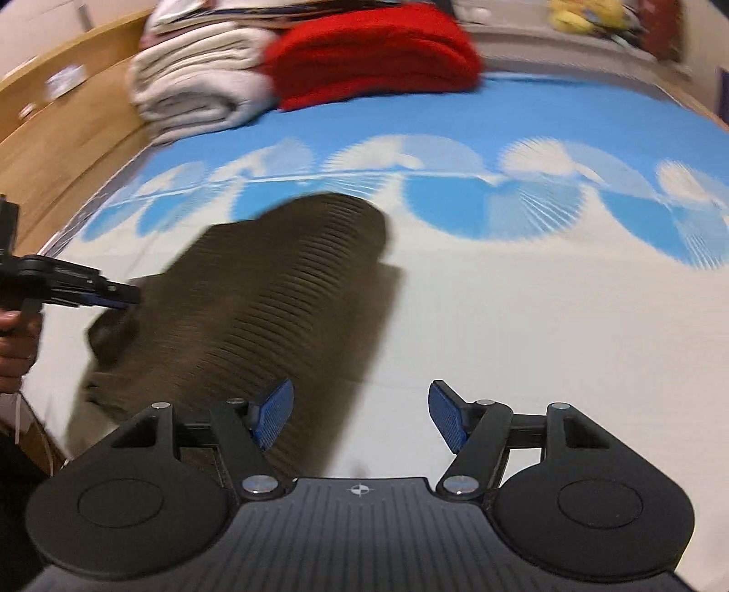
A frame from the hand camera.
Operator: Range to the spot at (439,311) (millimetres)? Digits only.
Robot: 341
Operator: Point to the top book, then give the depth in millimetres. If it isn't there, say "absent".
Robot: absent
